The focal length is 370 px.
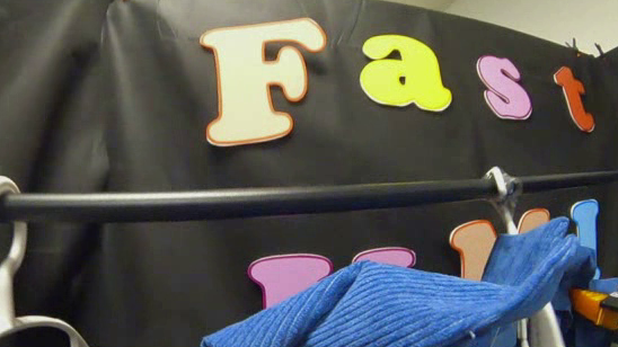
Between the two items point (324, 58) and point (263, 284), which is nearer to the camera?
point (263, 284)

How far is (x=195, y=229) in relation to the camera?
0.590 meters

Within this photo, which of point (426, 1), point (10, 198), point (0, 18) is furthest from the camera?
point (426, 1)

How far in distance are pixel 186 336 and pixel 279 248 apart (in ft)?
0.803

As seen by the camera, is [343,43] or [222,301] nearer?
[222,301]

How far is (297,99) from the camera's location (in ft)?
2.209

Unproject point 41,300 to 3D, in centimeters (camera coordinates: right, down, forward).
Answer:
(-35.2, 19.5, 35.5)

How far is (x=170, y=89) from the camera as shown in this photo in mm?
639

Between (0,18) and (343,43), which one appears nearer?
(0,18)

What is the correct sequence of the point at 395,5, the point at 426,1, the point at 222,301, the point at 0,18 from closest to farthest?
the point at 0,18, the point at 222,301, the point at 395,5, the point at 426,1

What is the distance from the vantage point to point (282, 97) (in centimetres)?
67.0

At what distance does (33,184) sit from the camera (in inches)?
14.70

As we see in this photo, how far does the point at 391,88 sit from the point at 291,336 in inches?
27.75

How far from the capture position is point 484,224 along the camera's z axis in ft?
2.328

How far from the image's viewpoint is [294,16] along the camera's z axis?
2.471ft

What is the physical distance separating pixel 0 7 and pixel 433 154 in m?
0.820

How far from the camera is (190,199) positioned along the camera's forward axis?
16.8 cm

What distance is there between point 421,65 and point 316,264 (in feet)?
1.810

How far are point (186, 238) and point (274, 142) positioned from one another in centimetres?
25.0

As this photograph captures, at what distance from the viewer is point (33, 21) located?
0.374m

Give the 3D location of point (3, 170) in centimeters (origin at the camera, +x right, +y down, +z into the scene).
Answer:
(-35.4, -0.6, 31.2)

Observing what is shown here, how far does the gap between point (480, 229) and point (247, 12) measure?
739mm

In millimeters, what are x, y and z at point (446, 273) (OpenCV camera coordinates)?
(288, 229, 683)
